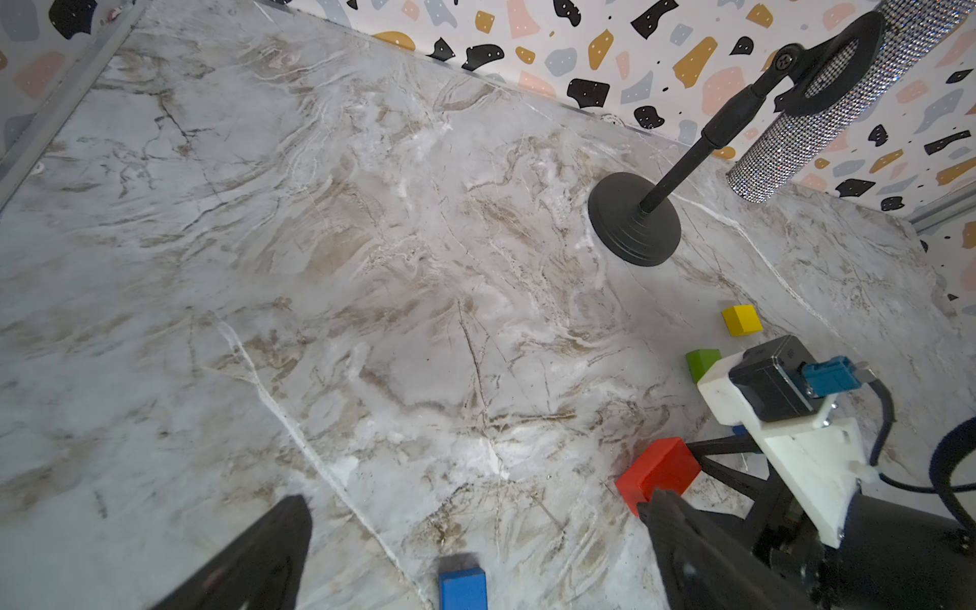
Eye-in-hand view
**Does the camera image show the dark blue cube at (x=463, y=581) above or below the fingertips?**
below

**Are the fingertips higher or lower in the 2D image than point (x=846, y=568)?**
higher

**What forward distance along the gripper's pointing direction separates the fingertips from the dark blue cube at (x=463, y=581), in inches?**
2.7 in

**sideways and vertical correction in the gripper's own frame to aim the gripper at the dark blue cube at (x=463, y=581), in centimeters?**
left 1.0 cm, down 15.4 cm

